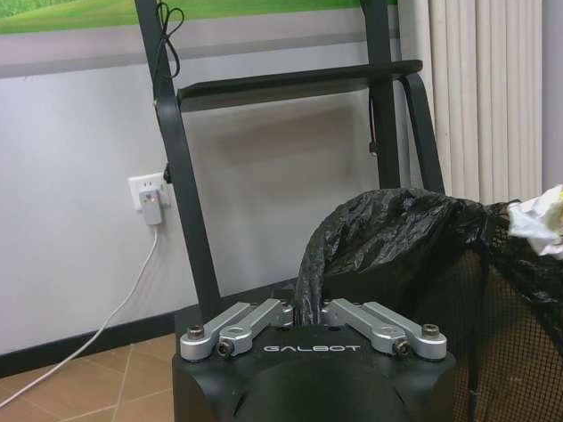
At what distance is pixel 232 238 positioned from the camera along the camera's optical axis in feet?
3.180

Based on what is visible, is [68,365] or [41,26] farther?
[68,365]

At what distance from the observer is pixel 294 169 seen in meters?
0.979

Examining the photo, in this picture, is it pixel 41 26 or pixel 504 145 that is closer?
pixel 41 26

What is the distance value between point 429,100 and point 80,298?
1031 mm

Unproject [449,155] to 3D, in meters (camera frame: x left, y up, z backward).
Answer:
(-0.441, 0.146, -0.916)

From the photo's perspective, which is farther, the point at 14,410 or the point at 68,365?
the point at 68,365

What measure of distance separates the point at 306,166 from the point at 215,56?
0.368 meters

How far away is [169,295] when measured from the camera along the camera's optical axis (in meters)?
0.950

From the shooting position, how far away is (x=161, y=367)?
0.828 m

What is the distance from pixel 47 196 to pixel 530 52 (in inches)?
50.73

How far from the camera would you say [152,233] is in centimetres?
90.9

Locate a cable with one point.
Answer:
[155,240]

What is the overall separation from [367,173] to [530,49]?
531mm

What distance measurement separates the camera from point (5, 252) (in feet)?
2.723

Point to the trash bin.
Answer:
(495, 353)

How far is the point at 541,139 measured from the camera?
0.993m

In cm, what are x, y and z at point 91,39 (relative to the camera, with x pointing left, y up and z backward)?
(43.4, 39.1, -79.6)

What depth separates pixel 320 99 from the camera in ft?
3.135
